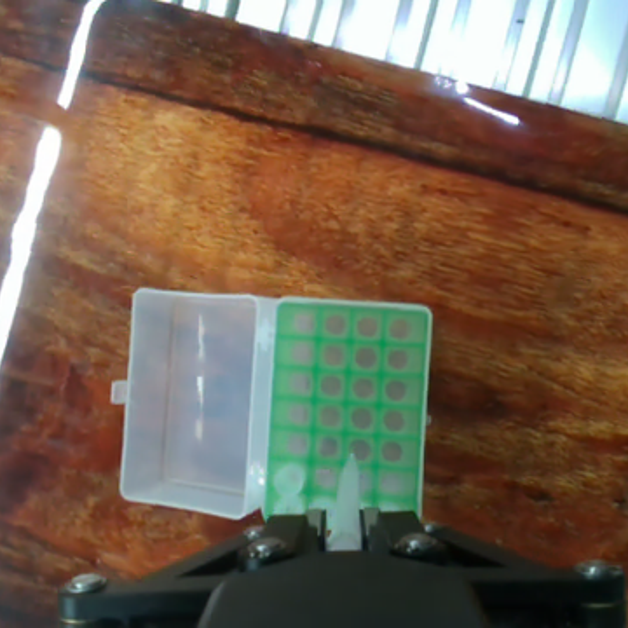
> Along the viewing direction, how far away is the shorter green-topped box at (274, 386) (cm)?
The camera is 43.0 centimeters from the shorter green-topped box at (274, 386).
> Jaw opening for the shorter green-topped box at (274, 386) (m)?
That'd be about 0.114 meters.
